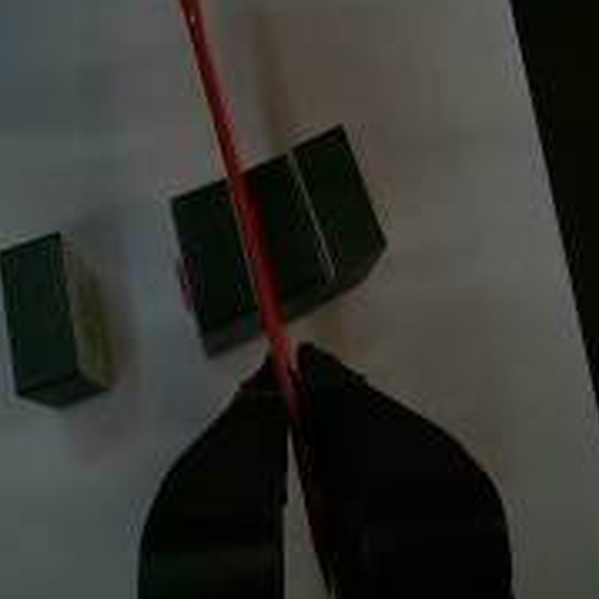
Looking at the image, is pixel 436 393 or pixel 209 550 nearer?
pixel 209 550

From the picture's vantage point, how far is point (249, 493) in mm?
78

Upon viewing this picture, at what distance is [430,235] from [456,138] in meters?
0.034

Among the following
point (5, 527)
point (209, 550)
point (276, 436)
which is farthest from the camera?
point (5, 527)

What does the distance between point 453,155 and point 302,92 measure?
63mm

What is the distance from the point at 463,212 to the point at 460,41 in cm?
5.8

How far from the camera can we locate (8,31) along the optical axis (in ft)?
0.668

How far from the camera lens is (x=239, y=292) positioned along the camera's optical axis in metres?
0.148

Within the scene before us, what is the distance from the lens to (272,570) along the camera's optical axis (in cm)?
7.0

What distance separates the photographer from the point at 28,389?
0.142 m

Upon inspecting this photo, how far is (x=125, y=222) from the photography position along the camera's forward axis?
19.1cm

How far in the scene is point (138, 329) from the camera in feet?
0.604

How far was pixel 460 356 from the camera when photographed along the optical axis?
0.191 metres

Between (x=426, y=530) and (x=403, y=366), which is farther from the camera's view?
(x=403, y=366)

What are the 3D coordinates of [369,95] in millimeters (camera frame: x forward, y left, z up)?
(209, -29, 62)

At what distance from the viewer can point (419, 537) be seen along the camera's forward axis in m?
0.072

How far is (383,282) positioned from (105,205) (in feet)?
0.350

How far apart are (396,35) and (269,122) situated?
62 millimetres

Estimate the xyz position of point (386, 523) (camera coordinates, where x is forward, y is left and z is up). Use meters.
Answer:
(0.073, -0.012, -0.024)

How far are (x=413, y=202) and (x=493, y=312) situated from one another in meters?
0.044

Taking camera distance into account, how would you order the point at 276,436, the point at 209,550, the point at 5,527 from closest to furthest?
the point at 209,550 < the point at 276,436 < the point at 5,527

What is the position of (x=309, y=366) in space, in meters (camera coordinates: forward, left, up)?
(0.122, -0.002, -0.012)
